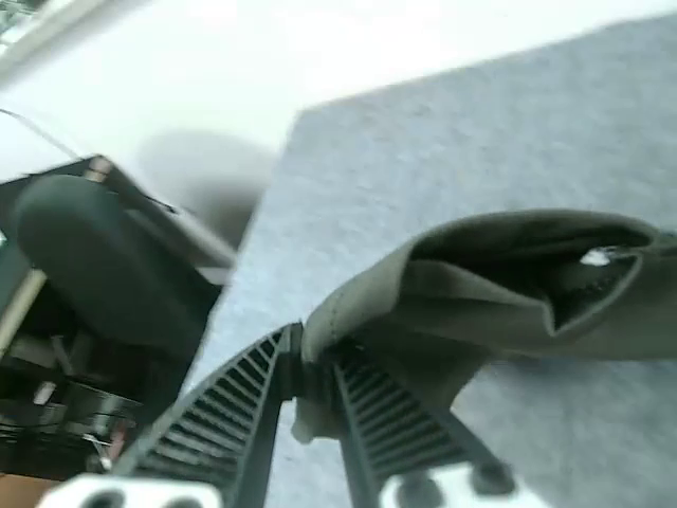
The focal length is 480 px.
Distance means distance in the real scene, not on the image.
Going straight from the spot at pixel (315, 47) to the spot at pixel (369, 164) covers 20.1 cm.
Going straight from the spot at pixel (211, 258) to the spot at pixel (32, 452) covers 77.5 cm.
With the spot at pixel (315, 47) set to zero depth, the spot at pixel (211, 258) sits at 81.0 cm.
The photo places the spot at pixel (259, 173) at a depth of 95.1 cm.
Measured from the camera, the spot at pixel (32, 452) sits behind the spot at pixel (306, 103) by 69.1 cm.
The photo places the spot at pixel (167, 123) at a depth of 89.9 cm.
